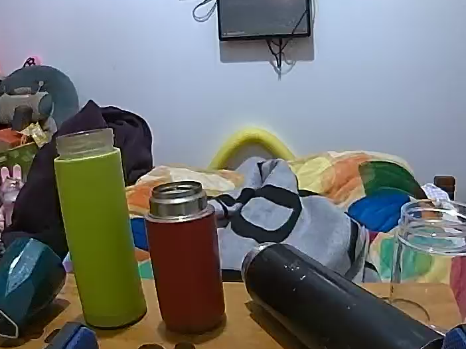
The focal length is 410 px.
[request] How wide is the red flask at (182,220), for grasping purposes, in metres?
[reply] 0.058 metres
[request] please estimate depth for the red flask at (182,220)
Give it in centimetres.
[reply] 32.1 centimetres
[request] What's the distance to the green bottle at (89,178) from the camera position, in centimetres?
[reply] 32.2 centimetres
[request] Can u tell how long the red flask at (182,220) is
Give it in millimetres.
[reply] 133 millimetres
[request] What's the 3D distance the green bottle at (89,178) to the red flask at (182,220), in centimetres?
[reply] 8.9 centimetres
